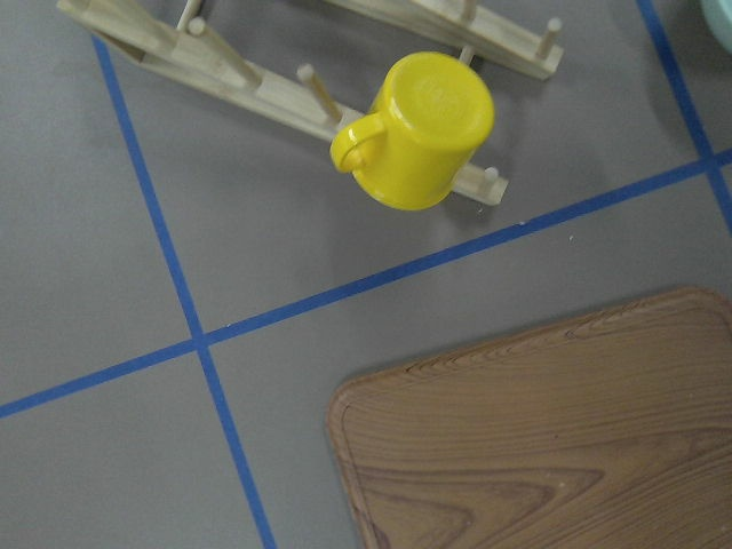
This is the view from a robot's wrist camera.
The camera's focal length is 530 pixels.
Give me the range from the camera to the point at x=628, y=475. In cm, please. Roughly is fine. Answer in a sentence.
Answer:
The point at x=628, y=475 appears at a camera distance of 32 centimeters.
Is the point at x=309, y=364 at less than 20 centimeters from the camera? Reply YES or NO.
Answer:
NO.
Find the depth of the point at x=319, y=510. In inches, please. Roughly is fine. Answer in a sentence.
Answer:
The distance from the camera to the point at x=319, y=510 is 14 inches.
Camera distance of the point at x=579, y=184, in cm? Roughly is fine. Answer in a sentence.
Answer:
In this image, the depth of the point at x=579, y=184 is roughly 33 centimeters.
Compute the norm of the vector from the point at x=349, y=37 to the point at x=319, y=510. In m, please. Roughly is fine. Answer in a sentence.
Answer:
distance from the point at x=349, y=37 to the point at x=319, y=510 is roughly 0.32 meters
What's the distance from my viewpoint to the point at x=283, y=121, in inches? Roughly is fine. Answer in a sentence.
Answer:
The point at x=283, y=121 has a depth from the camera of 13 inches.
